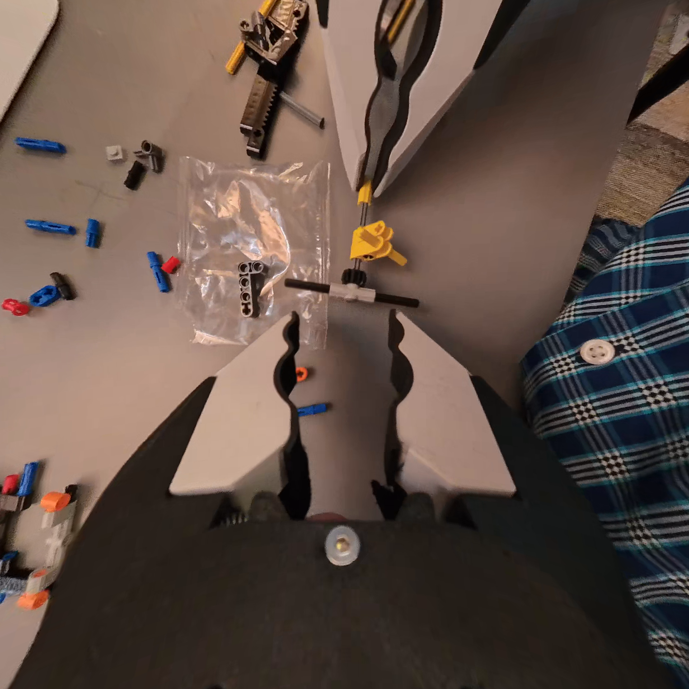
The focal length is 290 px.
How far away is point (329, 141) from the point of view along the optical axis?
0.18 meters

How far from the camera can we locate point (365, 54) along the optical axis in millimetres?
112

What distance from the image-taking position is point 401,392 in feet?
0.33

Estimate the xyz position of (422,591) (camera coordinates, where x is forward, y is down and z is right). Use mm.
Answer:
(44, 37, 12)

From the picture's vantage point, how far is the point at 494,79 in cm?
18.8

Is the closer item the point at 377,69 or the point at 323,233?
the point at 377,69

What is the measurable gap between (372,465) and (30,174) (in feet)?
0.87

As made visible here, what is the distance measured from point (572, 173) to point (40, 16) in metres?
0.34

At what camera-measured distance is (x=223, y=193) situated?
0.574ft

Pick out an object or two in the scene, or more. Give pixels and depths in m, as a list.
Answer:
- black cross axle (305, 285): 0.155 m
- grey connector (352, 293): 0.152 m

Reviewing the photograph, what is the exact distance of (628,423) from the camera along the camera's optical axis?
108 mm

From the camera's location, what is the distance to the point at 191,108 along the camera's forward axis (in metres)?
0.18

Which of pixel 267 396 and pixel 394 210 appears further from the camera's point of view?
pixel 394 210

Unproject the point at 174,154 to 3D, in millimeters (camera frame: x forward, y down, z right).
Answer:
(176, -116, -103)

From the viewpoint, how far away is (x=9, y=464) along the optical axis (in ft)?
0.53

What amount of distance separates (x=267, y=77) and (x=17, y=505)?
27.7 centimetres

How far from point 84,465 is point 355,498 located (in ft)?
0.50

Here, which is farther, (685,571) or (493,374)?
(493,374)
